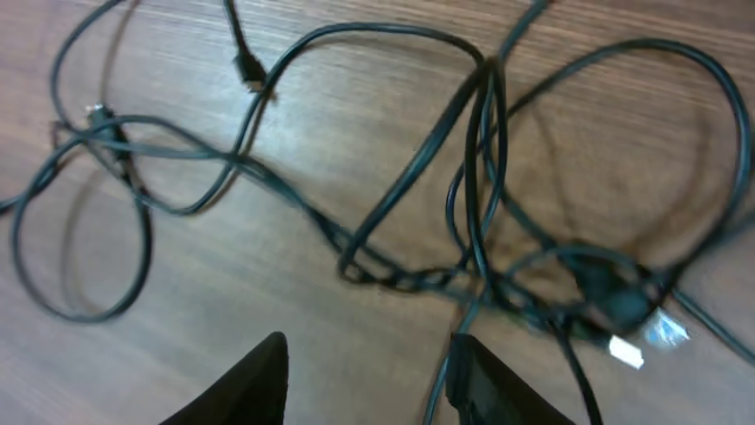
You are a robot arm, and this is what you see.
1. In the left-right direction, how far is the tighter twist located at (406,281) from the fingers, in m?
right 0.015
2. From the fingertips, how far forward (along the gripper axis) is the tighter twist located at (406,281), in m? Digits only.
0.075
